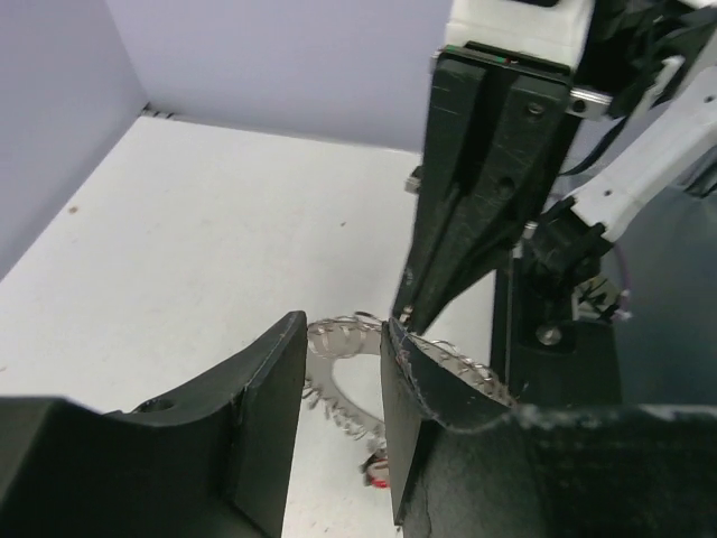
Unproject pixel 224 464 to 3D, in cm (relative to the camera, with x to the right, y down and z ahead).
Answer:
(-1.9, 2.8, 6.4)

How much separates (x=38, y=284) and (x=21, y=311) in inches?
1.79

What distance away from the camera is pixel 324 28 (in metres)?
0.703

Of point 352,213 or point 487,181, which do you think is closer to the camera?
point 487,181

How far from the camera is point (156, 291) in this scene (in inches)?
24.67

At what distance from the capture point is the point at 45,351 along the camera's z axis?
1.877 feet

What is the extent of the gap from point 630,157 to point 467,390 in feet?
1.567

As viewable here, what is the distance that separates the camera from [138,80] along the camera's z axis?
0.858m

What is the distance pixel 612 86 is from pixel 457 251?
13.8 centimetres

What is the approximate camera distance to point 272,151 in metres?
0.800

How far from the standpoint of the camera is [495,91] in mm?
192

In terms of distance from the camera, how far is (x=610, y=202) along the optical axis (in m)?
0.473

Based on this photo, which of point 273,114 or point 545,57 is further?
point 273,114

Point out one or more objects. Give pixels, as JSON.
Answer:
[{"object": "keyring", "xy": [336, 342]}]

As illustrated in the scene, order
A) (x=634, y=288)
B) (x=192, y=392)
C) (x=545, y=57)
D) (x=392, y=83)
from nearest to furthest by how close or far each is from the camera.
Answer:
(x=192, y=392) < (x=545, y=57) < (x=634, y=288) < (x=392, y=83)

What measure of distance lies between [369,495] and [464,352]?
0.211 metres

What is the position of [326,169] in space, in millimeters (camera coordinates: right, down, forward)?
(-52, -182, 772)

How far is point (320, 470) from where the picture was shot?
19.29 inches
